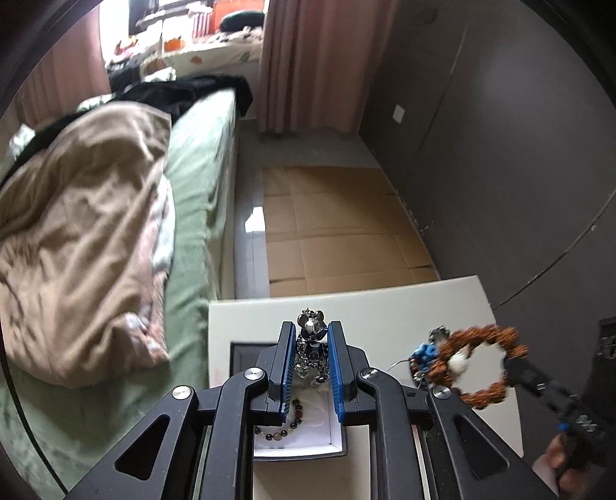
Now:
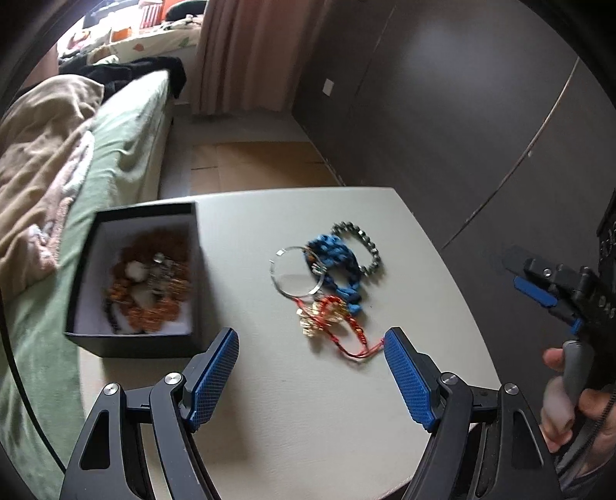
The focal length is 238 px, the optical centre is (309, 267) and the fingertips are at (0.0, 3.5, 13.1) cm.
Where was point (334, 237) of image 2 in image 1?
[432, 346]
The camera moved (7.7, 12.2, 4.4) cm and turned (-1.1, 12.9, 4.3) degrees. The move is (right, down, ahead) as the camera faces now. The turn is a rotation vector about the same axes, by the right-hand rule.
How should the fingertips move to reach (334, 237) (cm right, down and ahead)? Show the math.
Match in image 1: (432, 346)
Lens distortion: too large to triangulate
Depth by eye ≈ 25.6 cm
Right of the camera = (x − centre x) × depth / focal length = (334 − 309) × 25.6 / 238 = 2.7 cm
Down from the camera = (y − centre y) × depth / focal length = (237 − 267) × 25.6 / 238 = -3.2 cm
Offset = (right, down, depth) − fingertips = (2.7, -3.2, 25.6) − (0.0, 3.5, 13.1) = (2.7, -6.7, 12.5) cm
If I closed now, would that point be between the fingertips? no
